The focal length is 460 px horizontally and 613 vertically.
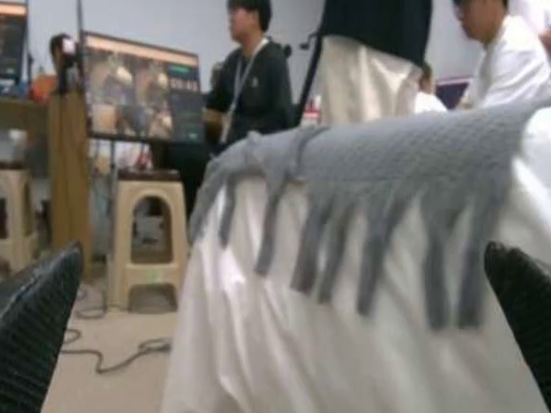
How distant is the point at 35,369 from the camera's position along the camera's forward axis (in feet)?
0.293

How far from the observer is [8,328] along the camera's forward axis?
0.263 ft

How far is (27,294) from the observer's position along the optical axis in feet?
0.290

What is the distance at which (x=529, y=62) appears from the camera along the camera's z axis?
1.664 metres

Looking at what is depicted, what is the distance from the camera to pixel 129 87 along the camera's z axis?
6.042 ft

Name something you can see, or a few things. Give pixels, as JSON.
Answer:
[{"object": "bed", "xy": [395, 360]}]

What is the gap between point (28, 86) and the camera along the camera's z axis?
2.332 m
